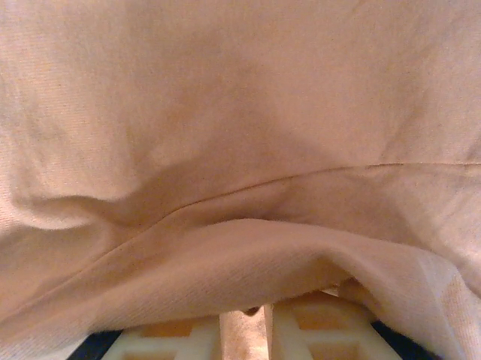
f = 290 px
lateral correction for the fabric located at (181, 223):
Left
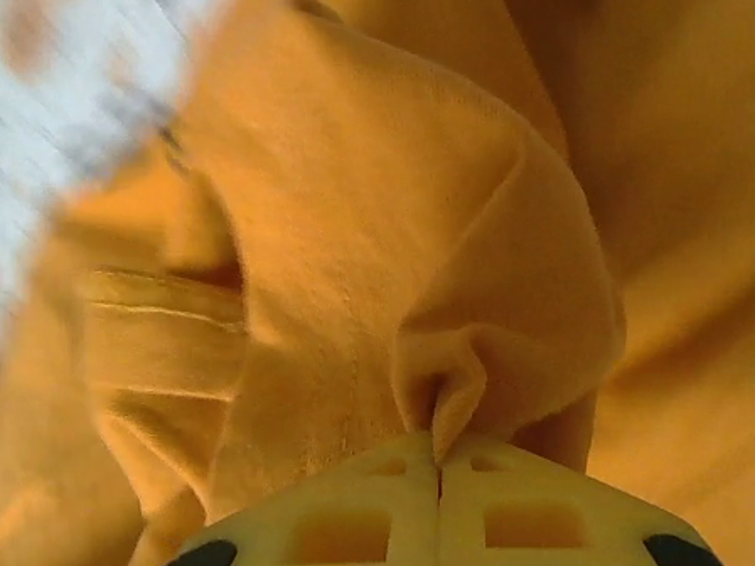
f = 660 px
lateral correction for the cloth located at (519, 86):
Right
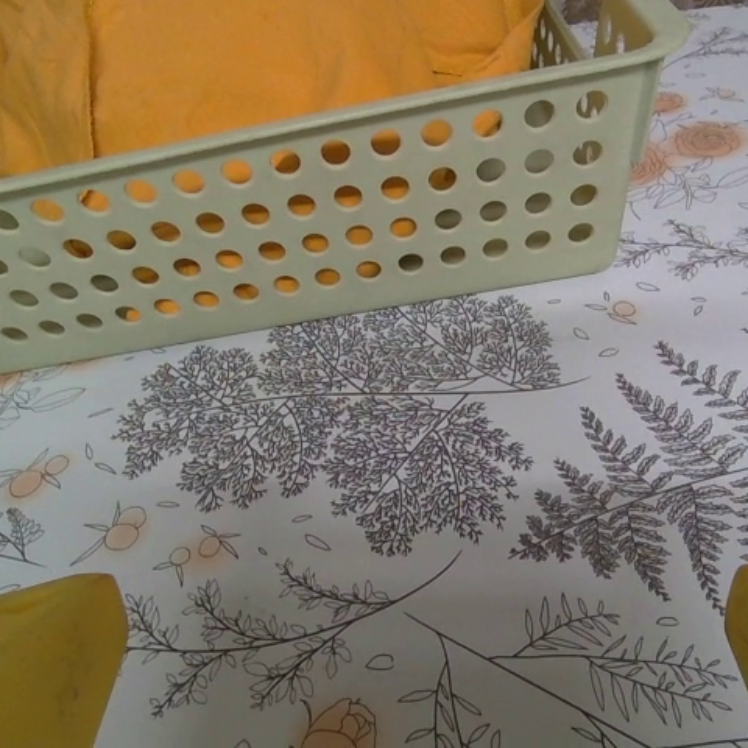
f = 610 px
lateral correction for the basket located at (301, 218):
Left
